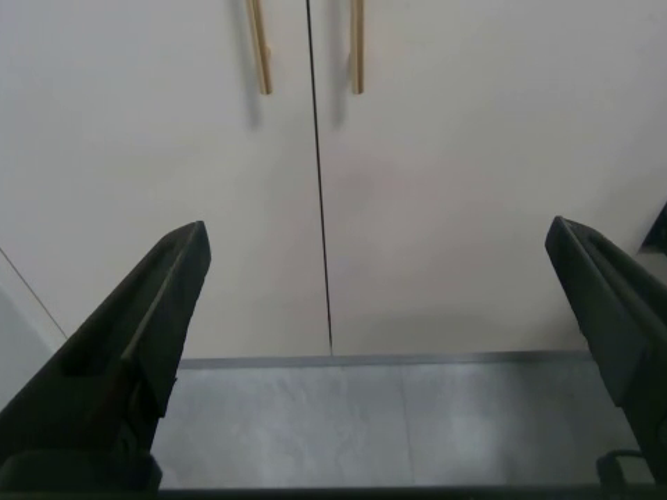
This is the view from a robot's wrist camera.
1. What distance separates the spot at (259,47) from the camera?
roughly 14.8in
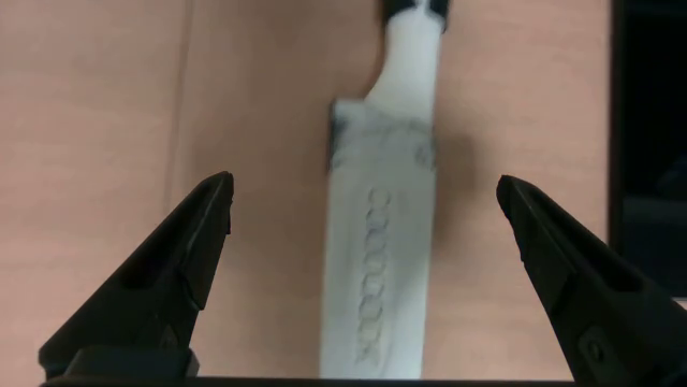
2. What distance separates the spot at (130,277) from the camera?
roughly 3.0in
